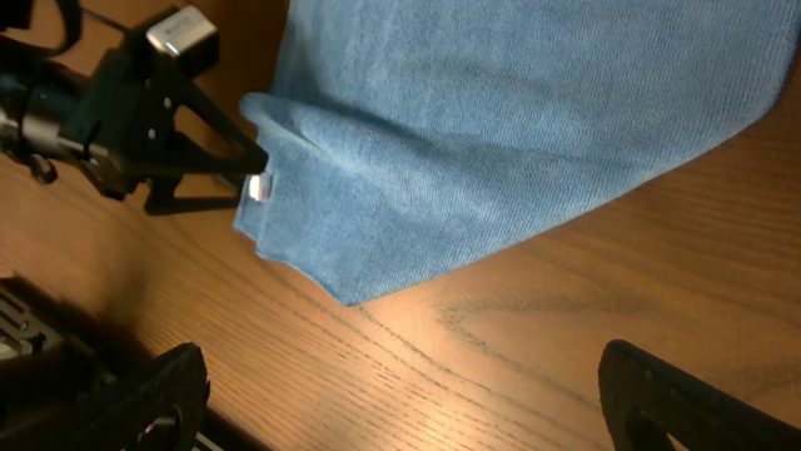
Input: Up or down, and how much, to bring the fingers in line with the cloth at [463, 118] in the wrist camera picture?
Options: down: 1.0 inches | up: 1.0 inches
Output: up: 1.0 inches
Input: find the forward offset of the cloth from the fingertips along the approach axis
Options: 2.0 inches | 7.1 inches | 4.7 inches | 3.1 inches
Output: 7.1 inches
Input: Gripper needs to go left or right to reach the cloth?
Options: right | left
Output: right
